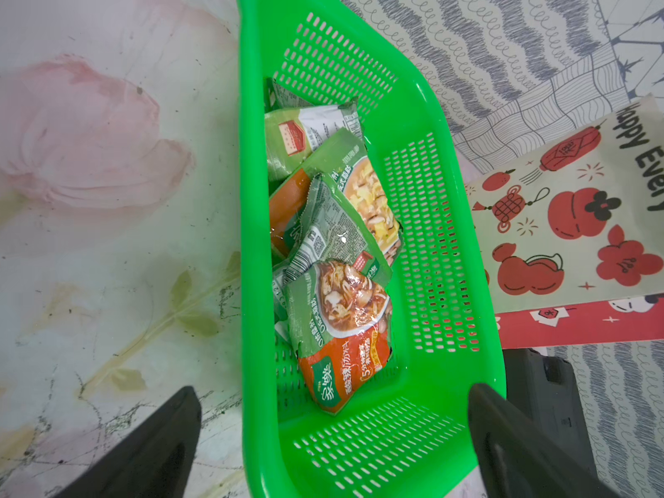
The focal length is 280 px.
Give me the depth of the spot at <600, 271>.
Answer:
10.0 inches from the camera.
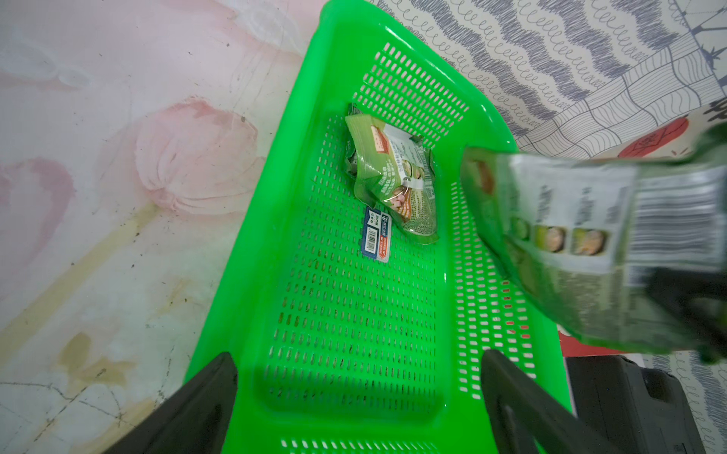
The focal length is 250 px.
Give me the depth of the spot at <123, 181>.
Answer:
7.2 inches from the camera.
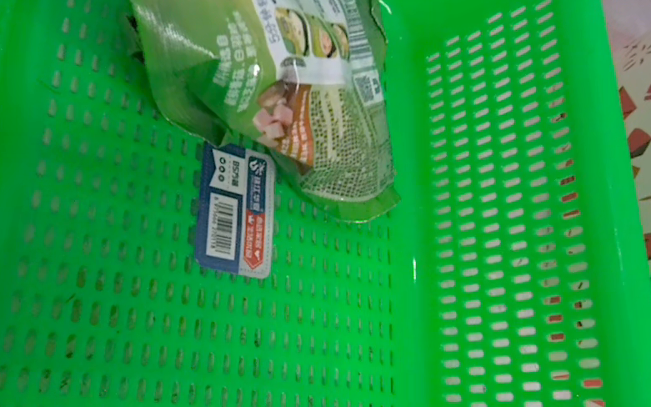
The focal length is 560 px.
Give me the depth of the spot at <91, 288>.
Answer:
7.7 inches from the camera.
